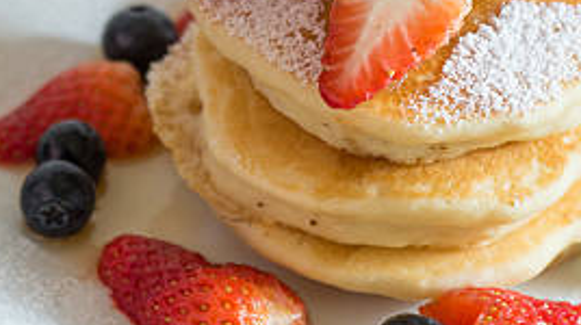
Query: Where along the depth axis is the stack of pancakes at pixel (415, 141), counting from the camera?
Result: 41.4 centimetres
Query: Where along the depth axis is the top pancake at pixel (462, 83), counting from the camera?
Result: 41.4 centimetres
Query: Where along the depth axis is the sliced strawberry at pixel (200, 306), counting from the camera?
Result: 41.2 centimetres
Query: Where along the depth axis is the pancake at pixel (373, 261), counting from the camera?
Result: 42.8 centimetres
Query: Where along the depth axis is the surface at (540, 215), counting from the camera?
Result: 43.7 centimetres
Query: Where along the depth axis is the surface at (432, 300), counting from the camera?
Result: 43.1 centimetres
